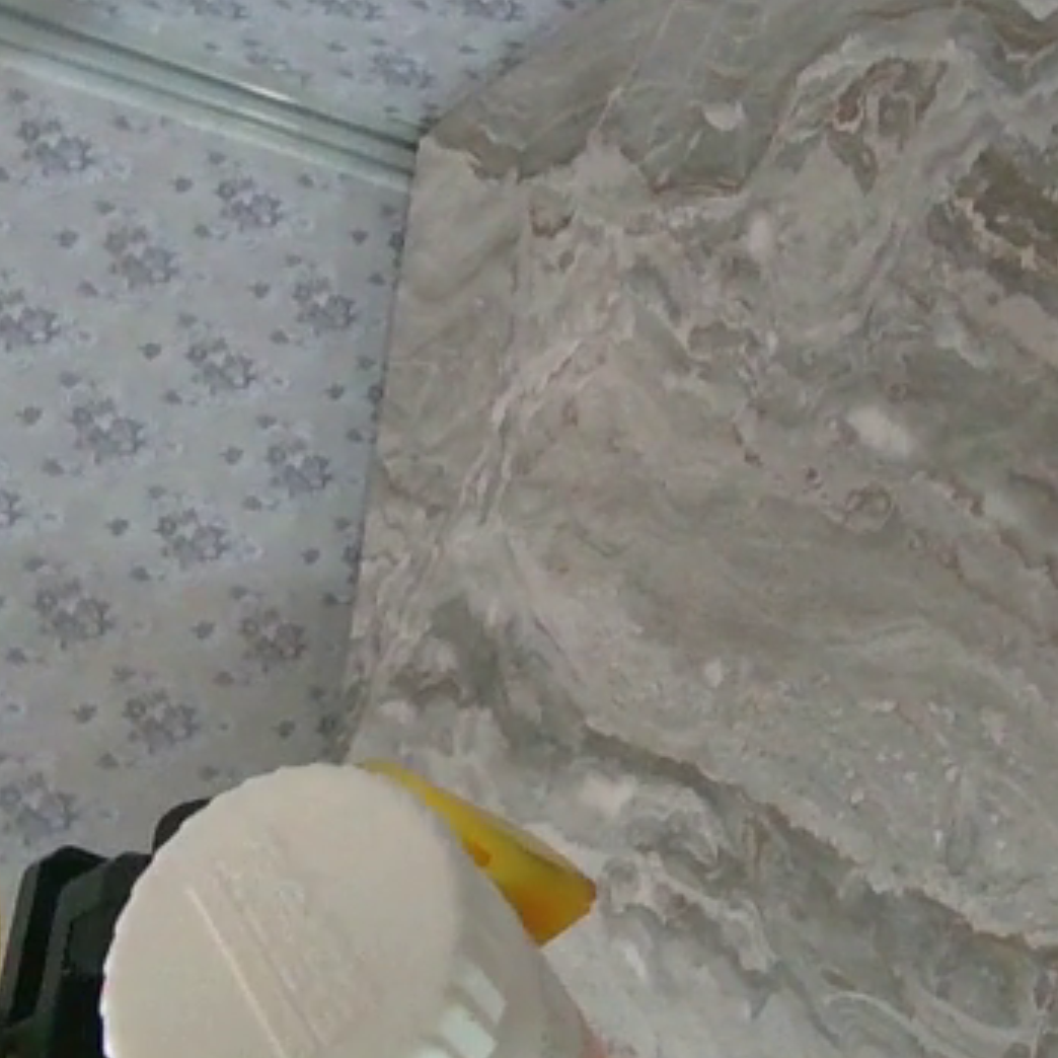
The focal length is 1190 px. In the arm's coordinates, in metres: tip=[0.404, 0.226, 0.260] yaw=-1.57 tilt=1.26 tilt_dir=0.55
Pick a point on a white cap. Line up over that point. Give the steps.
White cap: pixel (317, 962)
Where the gripper would land: right of the picture
Offset right in the picture ≈ -0.041 m
Offset up in the picture ≈ -0.004 m
Picture right, in the arm's axes = (cos(yaw), sin(yaw)) = (cos(-1.57), sin(-1.57)) = (0.001, -1.000)
Picture up, in the arm's axes = (-sin(yaw), cos(yaw)) = (1.000, 0.001)
Move = offset right * picture right + offset up * picture up = -0.041 * (0.001, -1.000) + (-0.004) * (1.000, 0.001) = (-0.004, 0.041) m
Target = tip + move = (0.404, 0.226) + (-0.004, 0.041) = (0.400, 0.267) m
Length of the move = sqrt((-0.004)^2 + 0.041^2) = 0.041 m
Lined up before the move (within 0.02 m)? 0.041 >= 0.02, so no
